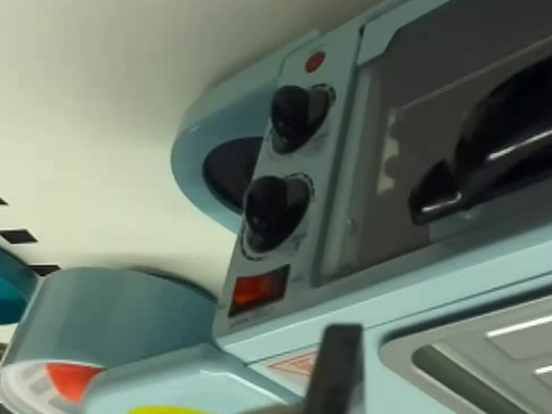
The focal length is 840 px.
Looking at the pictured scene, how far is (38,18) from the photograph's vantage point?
0.520m

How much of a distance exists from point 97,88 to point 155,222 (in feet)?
0.493

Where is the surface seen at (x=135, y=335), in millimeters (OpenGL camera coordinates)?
(-70, -66, -441)

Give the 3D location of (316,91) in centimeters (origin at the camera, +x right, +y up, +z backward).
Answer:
(2.0, 5.5, -40.8)

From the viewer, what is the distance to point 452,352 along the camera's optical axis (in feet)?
1.058

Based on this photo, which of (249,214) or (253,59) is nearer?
(249,214)

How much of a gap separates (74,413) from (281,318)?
0.209m

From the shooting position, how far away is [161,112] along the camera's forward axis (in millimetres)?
567

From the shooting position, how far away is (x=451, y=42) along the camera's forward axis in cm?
36.4

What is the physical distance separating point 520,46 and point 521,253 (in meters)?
0.111

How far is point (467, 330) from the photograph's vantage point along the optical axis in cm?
29.2

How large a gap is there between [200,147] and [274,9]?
107 mm

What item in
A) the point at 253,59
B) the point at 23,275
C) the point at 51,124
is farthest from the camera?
the point at 23,275

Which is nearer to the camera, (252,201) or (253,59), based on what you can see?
(252,201)

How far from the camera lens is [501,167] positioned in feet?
0.855

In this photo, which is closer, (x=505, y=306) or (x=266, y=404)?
(x=505, y=306)

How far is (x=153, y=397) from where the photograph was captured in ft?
1.278

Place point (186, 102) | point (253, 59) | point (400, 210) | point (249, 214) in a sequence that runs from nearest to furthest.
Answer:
point (400, 210) < point (249, 214) < point (253, 59) < point (186, 102)

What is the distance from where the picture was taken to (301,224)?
356 mm

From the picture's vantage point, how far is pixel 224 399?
1.230 ft

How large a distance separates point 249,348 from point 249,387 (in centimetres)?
2.7

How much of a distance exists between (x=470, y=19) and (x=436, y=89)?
0.036 metres

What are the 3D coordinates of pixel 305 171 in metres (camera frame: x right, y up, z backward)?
(0.014, 0.016, -0.378)
